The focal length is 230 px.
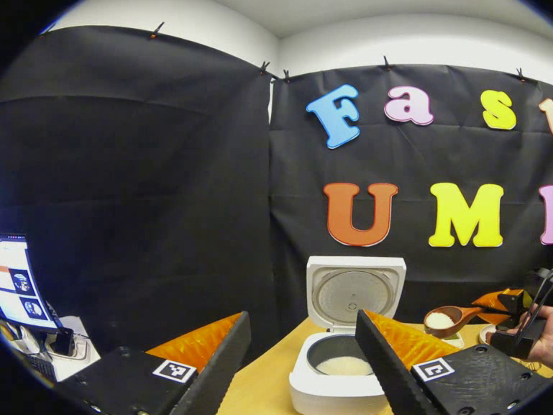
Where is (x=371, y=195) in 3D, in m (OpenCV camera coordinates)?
(0.370, -0.057, 0.842)

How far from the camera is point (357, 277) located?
1.449 feet

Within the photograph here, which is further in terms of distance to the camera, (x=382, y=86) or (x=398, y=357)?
(x=382, y=86)

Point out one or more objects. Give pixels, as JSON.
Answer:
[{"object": "wooden spoon", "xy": [447, 321]}, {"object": "white rice cooker", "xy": [331, 391]}, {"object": "wooden table", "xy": [260, 413]}, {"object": "monitor", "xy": [1, 280]}]

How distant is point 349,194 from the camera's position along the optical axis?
88.1 cm

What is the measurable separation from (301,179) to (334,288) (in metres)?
0.610

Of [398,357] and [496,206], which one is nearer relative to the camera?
[398,357]

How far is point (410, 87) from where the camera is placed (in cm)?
74.8

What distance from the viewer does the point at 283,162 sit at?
3.305 ft

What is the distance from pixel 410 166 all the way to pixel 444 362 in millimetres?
884

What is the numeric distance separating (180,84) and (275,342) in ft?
4.274

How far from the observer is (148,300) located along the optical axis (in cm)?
59.0

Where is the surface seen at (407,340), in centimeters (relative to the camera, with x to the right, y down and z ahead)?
(6.5, 7.9, 8.5)

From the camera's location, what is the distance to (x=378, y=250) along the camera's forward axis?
2.631ft

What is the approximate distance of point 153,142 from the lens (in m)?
0.629

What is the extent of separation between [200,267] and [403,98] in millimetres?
1109

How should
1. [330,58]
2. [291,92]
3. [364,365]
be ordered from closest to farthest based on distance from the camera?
1. [364,365]
2. [291,92]
3. [330,58]

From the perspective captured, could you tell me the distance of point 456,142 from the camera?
0.661 meters
